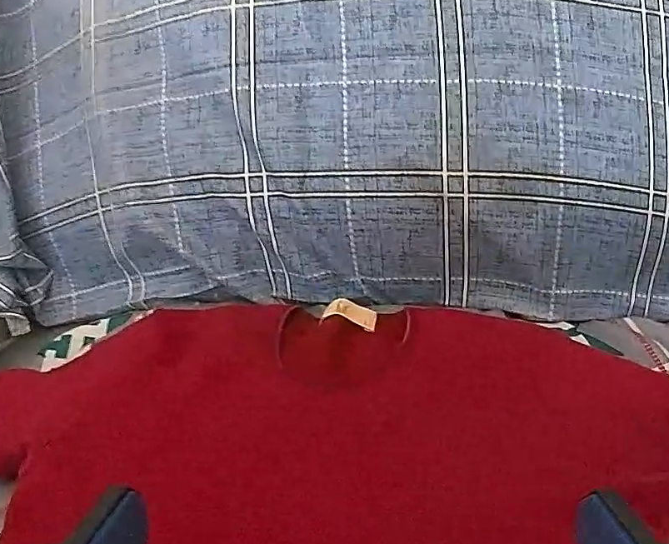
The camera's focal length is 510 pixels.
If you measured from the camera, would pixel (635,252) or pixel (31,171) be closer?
Pixel (635,252).
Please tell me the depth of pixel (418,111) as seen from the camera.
35.5 cm.
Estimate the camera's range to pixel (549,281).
36.5 cm.
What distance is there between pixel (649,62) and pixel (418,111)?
18.2 cm.
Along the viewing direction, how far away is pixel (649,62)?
30.6 cm.
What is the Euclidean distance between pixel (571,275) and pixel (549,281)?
1.9 cm.
